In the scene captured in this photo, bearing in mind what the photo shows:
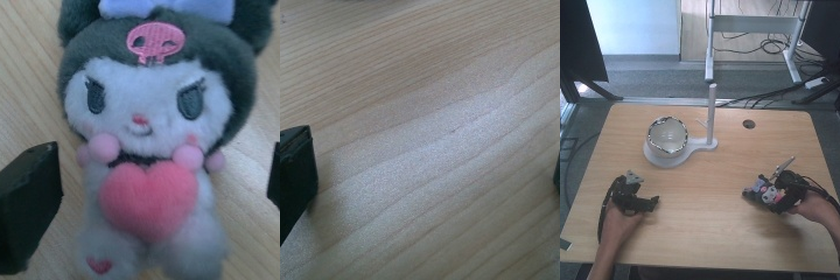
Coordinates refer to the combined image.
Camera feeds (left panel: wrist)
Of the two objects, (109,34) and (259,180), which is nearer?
(109,34)

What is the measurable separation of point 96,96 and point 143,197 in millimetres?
35

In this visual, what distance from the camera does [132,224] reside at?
0.067 metres

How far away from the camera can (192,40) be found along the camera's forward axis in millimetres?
88

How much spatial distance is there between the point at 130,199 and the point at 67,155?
7.0 centimetres

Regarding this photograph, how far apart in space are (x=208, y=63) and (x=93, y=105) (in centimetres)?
3.8

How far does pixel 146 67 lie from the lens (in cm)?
8.9

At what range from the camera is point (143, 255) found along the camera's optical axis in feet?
0.229

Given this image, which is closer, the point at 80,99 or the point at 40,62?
the point at 80,99

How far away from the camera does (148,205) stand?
6.6cm

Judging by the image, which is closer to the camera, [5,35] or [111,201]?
[111,201]

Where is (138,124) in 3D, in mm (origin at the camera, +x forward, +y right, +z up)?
(83, -1, 5)

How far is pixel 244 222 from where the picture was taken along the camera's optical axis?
0.129 meters

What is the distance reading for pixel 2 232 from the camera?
0.200ft

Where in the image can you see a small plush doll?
(152, 145)

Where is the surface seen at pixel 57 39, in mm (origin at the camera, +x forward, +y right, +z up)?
(127, -41, 51)

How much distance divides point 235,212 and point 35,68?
0.410 ft

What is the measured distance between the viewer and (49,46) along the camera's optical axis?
12.7 cm
